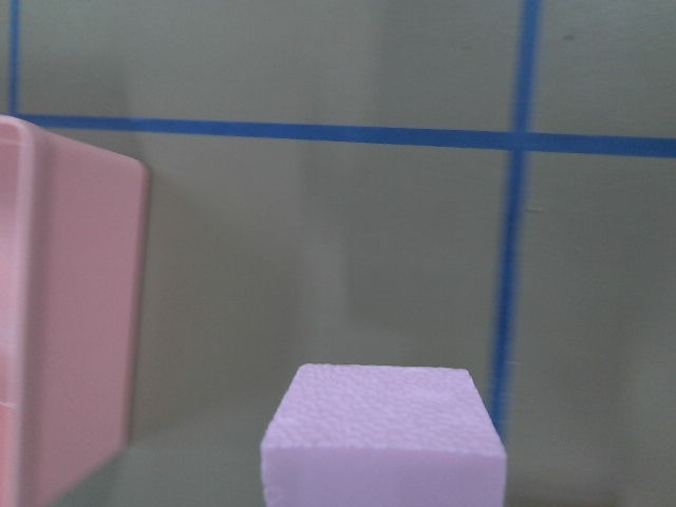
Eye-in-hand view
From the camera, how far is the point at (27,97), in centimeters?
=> About 38.4 cm
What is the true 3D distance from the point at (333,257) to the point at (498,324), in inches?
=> About 4.2 in
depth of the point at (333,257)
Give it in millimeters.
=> About 311 mm
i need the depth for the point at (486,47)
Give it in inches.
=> About 10.9 in
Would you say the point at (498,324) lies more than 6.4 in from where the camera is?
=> Yes
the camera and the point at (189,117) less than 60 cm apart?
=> Yes
